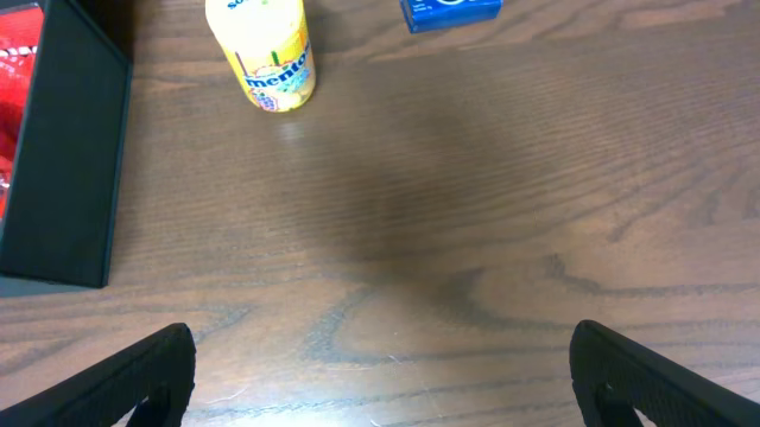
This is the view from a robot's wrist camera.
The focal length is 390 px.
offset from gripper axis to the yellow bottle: 6.8 centimeters left, 7.5 centimeters up
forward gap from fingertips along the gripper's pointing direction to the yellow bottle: 16.9 centimeters
